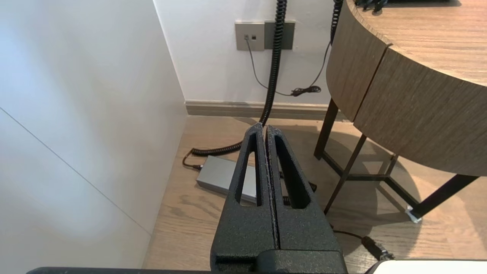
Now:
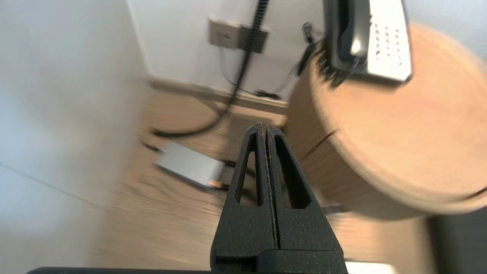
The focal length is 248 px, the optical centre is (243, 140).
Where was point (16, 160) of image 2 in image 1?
[54, 141]
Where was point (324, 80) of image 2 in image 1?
[365, 8]
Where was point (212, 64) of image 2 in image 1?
[243, 74]
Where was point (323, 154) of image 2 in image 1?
[384, 84]
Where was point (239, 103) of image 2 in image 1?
[278, 114]
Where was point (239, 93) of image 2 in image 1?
[276, 102]
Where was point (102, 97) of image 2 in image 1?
[140, 105]
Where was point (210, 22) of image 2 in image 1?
[236, 25]
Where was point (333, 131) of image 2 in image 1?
[390, 45]
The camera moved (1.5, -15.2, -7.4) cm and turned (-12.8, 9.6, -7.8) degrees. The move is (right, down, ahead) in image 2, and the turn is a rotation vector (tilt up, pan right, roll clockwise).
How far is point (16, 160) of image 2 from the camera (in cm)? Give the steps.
Same point in image 1: (54, 141)
Lens distortion: small
Corrected for the turn = (54, 141) rotated by (12.8, -9.6, 7.8) degrees = (-26, 45)
Disparity in y = 45 - 160 = -115 px
Pixels from centre = 45 - 140 = -95 px
Depth = (focal length * move down - pixels from centre * move ahead) / disparity = (248 * (-15.2) - (-95) * (-7.4)) / (-115) = (-3769.6 - 703) / (-115) = -4472.6 / (-115) = 38.9 cm
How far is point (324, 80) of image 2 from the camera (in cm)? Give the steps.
Same point in image 1: (365, 8)
Lens distortion: small
Corrected for the turn = (365, 8) rotated by (12.8, -9.6, 7.8) degrees = (352, -42)
Disparity in y = -42 - 80 = -122 px
Pixels from centre = -42 - 140 = -182 px
Depth = (focal length * move down - pixels from centre * move ahead) / disparity = (248 * (-15.2) - (-182) * (-7.4)) / (-122) = (-3769.6 - 1346.8) / (-122) = -5116.4 / (-122) = 41.9 cm
